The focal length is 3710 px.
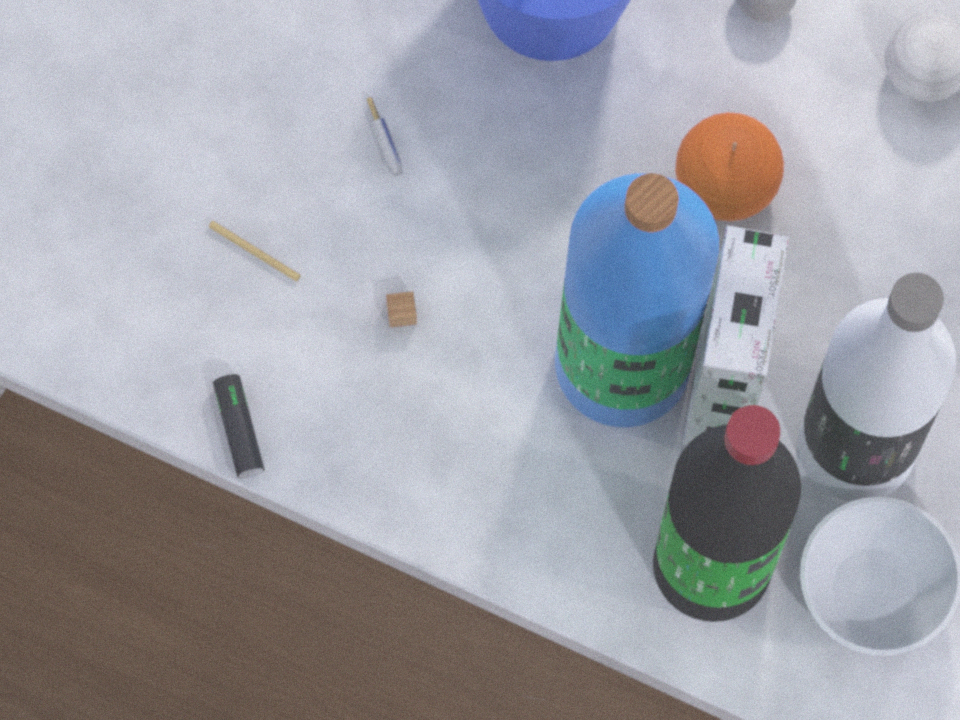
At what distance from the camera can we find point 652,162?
2.43 m

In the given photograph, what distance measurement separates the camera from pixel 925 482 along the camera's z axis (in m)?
2.37

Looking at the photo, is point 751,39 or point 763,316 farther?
point 751,39

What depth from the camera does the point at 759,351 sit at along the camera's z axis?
2199mm

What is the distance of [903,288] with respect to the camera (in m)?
2.09

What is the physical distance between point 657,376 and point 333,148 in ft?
0.97

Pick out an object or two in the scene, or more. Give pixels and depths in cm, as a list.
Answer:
- bowl [880, 576]: 234.8 cm
- cube [401, 309]: 238.1 cm

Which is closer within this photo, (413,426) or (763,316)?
(763,316)

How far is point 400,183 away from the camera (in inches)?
95.49

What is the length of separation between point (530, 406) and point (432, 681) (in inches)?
37.35

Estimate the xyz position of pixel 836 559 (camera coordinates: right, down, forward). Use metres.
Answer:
(0.226, 0.126, 2.347)

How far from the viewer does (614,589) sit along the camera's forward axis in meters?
2.35

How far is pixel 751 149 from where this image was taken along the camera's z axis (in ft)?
7.77

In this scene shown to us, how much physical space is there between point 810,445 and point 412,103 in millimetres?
356

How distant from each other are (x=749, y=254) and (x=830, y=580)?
0.25m

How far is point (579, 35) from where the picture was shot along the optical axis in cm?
238.8

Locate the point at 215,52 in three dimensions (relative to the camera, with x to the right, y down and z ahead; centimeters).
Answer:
(-17.5, -20.3, 245.1)

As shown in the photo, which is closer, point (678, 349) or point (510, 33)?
point (678, 349)
